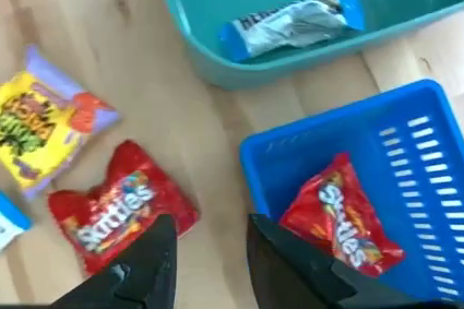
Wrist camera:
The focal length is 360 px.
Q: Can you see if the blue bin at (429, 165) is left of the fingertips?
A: no
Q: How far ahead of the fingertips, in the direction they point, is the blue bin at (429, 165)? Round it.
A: about 4 in
